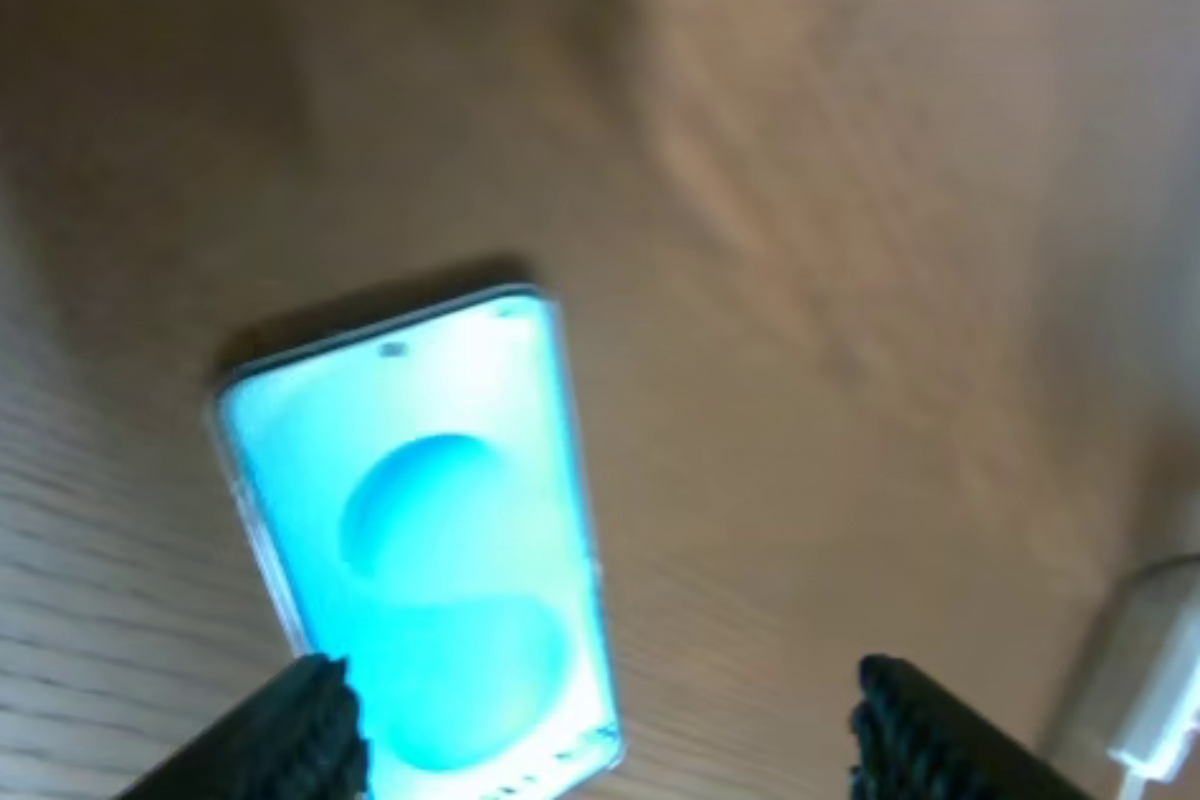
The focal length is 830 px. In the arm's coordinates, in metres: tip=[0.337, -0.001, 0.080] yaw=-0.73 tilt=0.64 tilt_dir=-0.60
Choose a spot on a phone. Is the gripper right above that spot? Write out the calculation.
Phone: pixel (401, 424)
Where the gripper would land: (346, 444)
Gap right in the picture ≈ 0.012 m
Gap up in the picture ≈ 0.001 m
Picture right, in the arm's axes = (cos(yaw), sin(yaw)) = (cos(-0.73), sin(-0.73)) = (0.745, -0.667)
Picture up, in the arm's axes = (-sin(yaw), cos(yaw)) = (0.667, 0.745)
Move = gap right × picture right + gap up × picture up = 0.012 × (0.745, -0.667) + 0.001 × (0.667, 0.745) = (0.010, -0.007) m
Goal = tip + move = (0.337, -0.001) + (0.010, -0.007) = (0.347, -0.008) m
Distance to move = √(0.010² + (-0.007)²) = 0.012 m
Lined up (within 0.02 m)? 0.012 < 0.02, so yes
